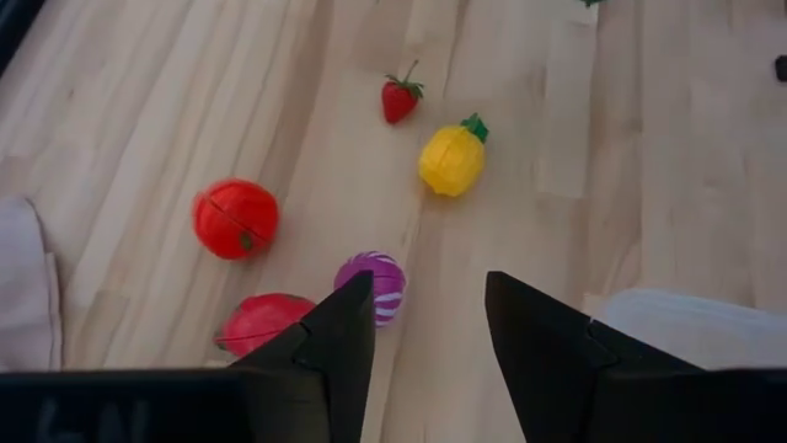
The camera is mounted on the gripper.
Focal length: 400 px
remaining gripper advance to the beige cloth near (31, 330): 13.9 centimeters
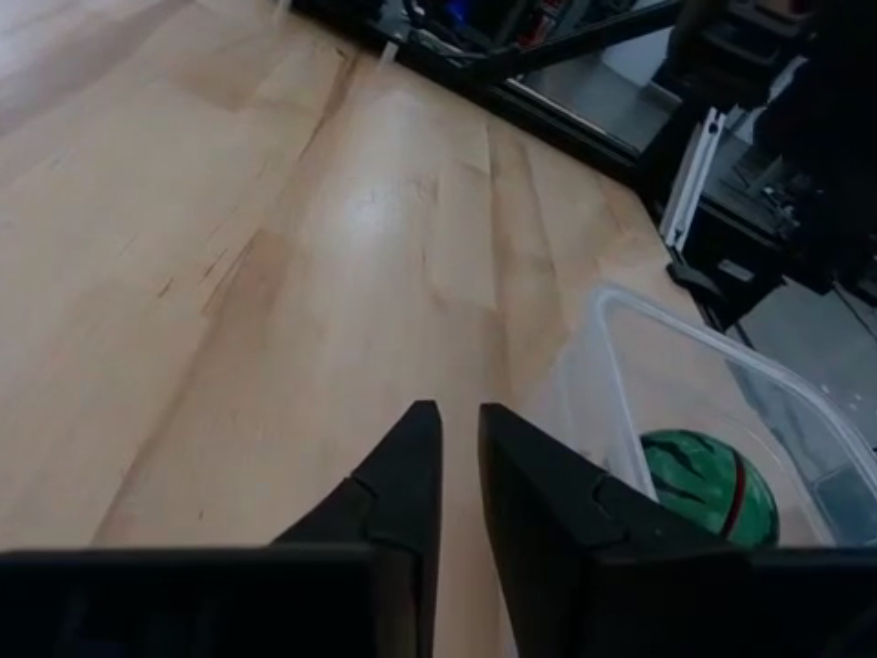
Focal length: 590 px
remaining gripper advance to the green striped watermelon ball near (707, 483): 7.1 centimeters
